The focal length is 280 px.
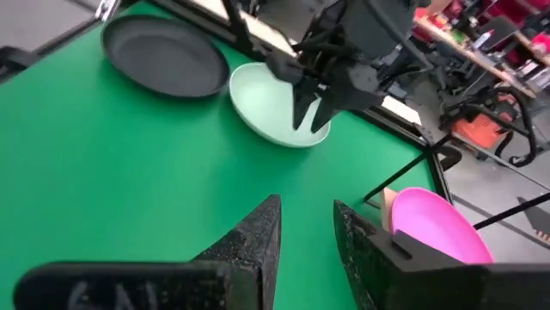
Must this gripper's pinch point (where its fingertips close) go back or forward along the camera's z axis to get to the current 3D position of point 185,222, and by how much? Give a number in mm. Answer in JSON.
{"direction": "forward", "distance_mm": 198}

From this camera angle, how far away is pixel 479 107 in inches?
96.32

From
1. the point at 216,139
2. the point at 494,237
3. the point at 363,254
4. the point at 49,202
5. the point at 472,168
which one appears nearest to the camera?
the point at 363,254

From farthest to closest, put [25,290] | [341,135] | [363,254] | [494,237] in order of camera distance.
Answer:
[494,237] → [341,135] → [363,254] → [25,290]

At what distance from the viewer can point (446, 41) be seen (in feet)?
7.83

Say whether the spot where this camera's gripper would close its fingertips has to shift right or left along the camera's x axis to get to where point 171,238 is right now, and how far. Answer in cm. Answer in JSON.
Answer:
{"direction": "left", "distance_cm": 12.1}

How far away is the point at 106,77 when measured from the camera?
37.1 centimetres

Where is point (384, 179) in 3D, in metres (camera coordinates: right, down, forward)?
(0.205, 0.044, 0.524)

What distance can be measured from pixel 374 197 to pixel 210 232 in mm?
295

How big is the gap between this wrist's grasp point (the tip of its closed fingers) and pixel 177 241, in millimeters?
227

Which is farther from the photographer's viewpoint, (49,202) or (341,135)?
(341,135)

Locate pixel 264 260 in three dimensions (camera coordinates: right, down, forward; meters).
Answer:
(-0.003, 0.024, 0.065)

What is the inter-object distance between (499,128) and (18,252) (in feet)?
10.61

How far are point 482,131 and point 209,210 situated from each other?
301.8 centimetres

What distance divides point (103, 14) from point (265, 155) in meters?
0.34

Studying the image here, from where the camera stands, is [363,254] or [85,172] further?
[85,172]

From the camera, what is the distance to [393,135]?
0.63m

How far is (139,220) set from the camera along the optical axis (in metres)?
0.29

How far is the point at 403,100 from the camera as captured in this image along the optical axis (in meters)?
2.75

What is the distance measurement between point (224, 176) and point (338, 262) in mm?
189

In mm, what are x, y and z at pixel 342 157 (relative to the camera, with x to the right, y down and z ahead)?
(121, 2, 507)

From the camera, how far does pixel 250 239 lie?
0.07 m

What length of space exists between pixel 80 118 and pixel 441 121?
3.22 metres

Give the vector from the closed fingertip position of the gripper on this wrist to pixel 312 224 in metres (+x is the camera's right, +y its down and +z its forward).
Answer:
(0.040, 0.076, 0.279)

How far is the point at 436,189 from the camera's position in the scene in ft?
1.91

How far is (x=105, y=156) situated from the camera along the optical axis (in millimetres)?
310

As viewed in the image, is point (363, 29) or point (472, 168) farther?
point (472, 168)
